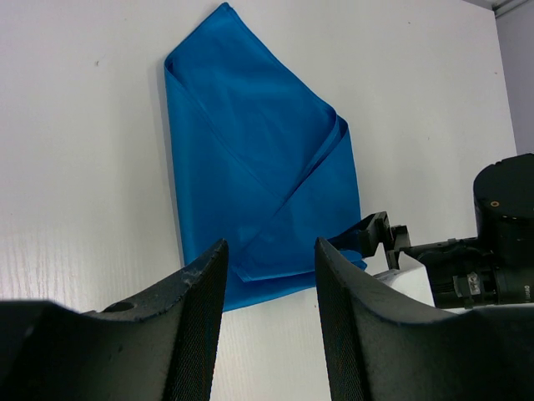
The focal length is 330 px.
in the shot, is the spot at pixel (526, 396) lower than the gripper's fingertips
yes
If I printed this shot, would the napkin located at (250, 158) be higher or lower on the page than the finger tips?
higher
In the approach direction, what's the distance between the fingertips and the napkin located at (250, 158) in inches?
8
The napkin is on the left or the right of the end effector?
left
